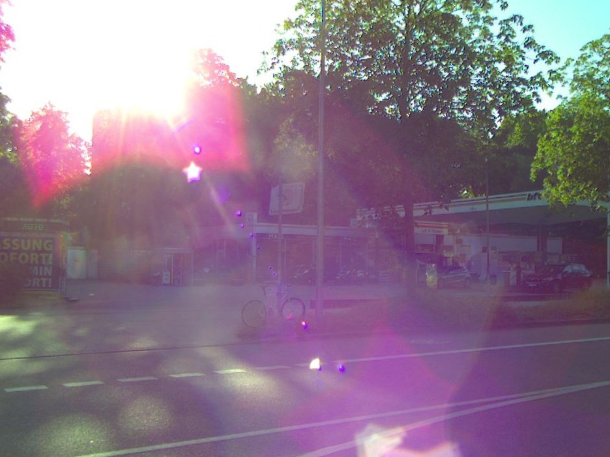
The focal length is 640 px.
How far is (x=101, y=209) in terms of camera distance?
5468 cm

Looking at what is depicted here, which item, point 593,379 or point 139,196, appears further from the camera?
point 139,196

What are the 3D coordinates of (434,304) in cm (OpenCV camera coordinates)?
(318, 182, 1607)

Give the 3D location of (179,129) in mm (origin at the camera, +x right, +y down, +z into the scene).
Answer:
(-11916, -8998, 60160)

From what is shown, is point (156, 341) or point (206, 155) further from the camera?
point (206, 155)

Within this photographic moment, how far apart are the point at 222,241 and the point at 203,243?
307 cm

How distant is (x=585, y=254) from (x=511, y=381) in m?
80.6

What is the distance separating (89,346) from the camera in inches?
434

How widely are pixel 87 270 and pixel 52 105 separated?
13.4 meters

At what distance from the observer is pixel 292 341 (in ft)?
39.9

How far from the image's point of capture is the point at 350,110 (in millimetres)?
16971

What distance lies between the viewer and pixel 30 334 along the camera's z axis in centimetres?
1201

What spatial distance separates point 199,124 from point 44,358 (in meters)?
55.0

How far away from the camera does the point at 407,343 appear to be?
11.8 metres

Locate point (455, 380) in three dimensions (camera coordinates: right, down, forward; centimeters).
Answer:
(183, 180, 798)

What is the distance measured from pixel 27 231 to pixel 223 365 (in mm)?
19614

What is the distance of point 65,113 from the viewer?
52.8 m

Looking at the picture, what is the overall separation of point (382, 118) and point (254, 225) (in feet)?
102

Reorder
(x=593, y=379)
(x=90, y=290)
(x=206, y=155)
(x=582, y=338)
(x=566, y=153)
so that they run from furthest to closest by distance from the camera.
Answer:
(x=206, y=155) → (x=90, y=290) → (x=566, y=153) → (x=582, y=338) → (x=593, y=379)

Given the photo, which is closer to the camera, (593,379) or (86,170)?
(593,379)

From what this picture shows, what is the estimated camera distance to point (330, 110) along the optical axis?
56.4ft

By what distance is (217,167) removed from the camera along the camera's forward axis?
58.7 metres

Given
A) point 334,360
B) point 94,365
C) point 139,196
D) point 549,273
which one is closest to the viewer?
point 94,365
